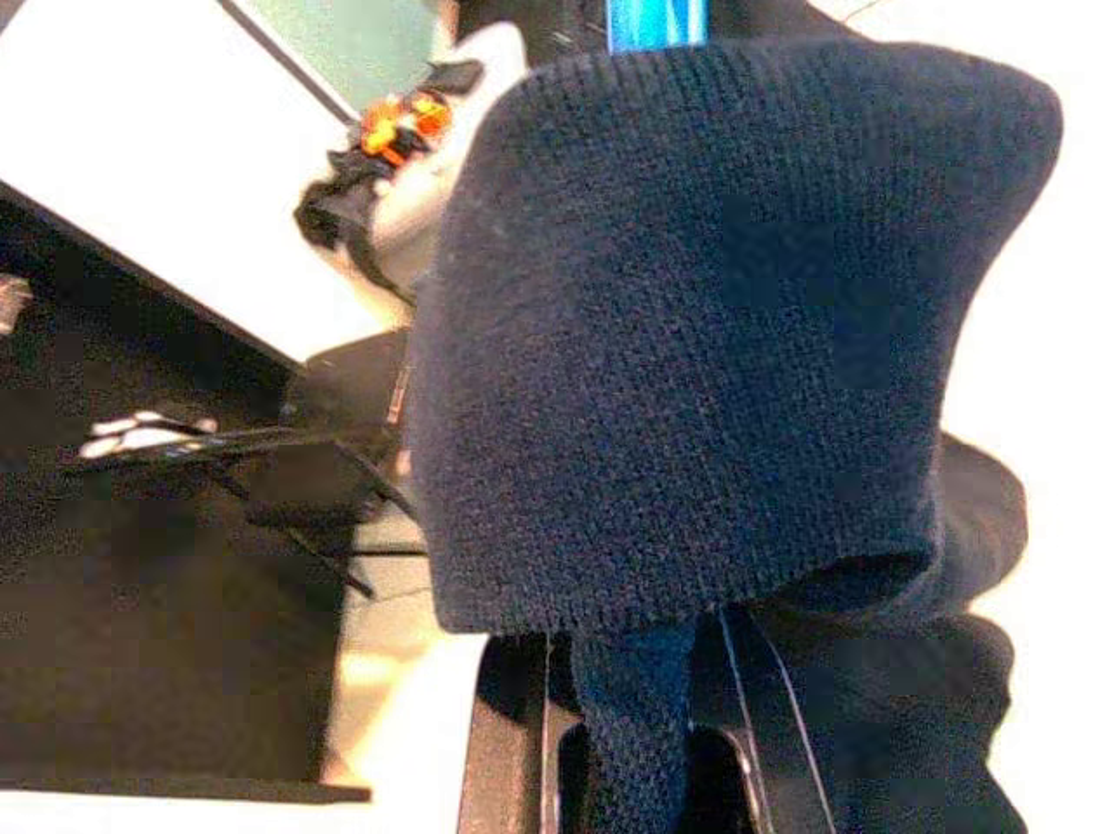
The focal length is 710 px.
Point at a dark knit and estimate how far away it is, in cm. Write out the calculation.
Position in the image: (716, 256)
Opposite edges: (734, 46), (734, 600)
Span in the image = 600 - 46 = 554 px
Real span ~ 5.1 cm
Distance = focal length * real span / span in the image = 710 * 5.1 / 554 = 6.5 cm
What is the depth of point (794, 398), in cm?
6.8
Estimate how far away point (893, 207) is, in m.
0.072
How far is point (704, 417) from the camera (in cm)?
6.5
